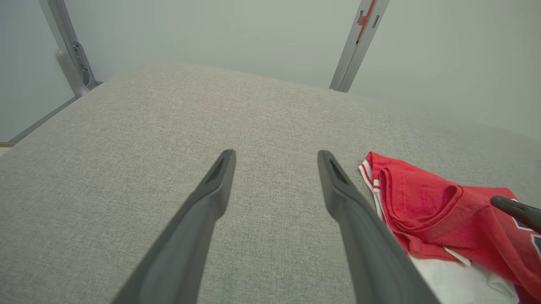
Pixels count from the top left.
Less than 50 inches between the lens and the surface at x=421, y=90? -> Yes.
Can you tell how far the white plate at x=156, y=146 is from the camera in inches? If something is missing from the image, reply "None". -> None
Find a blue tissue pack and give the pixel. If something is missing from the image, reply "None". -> None
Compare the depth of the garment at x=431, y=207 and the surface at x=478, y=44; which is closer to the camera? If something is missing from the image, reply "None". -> The garment at x=431, y=207.
